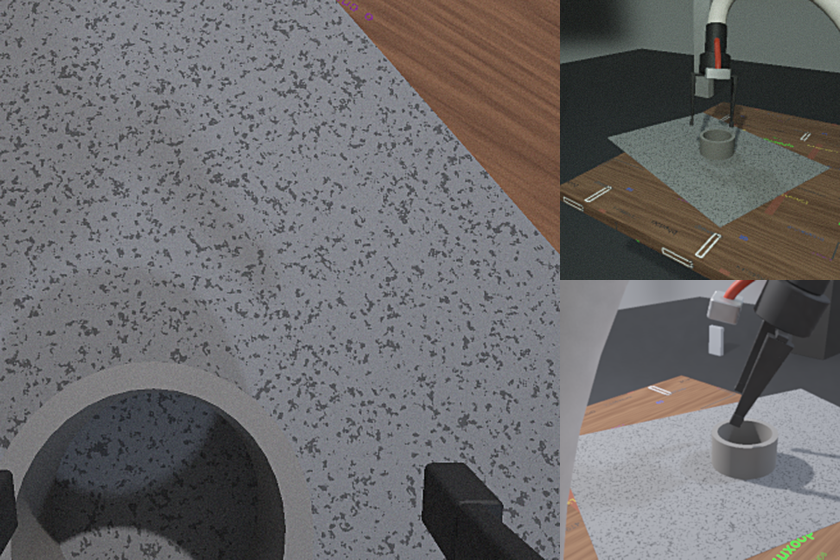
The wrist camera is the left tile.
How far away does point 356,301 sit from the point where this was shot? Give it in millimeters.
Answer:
approx. 216 mm
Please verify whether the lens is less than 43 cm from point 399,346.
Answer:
yes
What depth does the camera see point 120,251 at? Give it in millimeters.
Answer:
approx. 201 mm
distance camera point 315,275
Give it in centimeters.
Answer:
approx. 21.5 cm
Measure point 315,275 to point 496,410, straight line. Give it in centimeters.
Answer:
approx. 8.9 cm
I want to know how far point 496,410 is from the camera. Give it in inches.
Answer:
approx. 8.5 in
